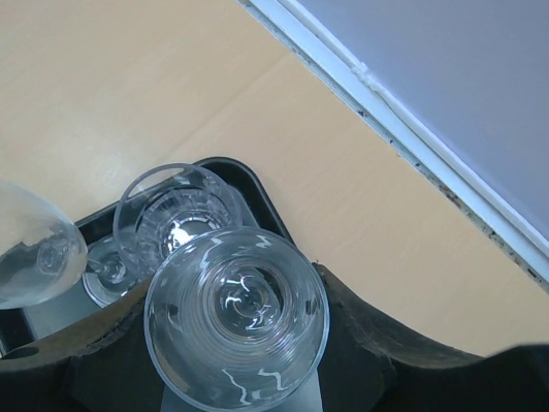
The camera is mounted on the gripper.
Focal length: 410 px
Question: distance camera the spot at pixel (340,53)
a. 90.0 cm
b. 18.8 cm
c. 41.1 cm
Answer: c

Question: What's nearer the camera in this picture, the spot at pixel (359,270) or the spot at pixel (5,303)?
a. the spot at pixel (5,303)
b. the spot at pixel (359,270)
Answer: a

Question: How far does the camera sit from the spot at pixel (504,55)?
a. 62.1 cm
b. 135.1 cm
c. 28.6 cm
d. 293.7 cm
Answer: c

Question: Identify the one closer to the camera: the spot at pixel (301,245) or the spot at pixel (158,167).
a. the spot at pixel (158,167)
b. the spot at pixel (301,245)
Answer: a

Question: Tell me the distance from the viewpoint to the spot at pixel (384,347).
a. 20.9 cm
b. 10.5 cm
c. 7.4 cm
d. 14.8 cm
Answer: c

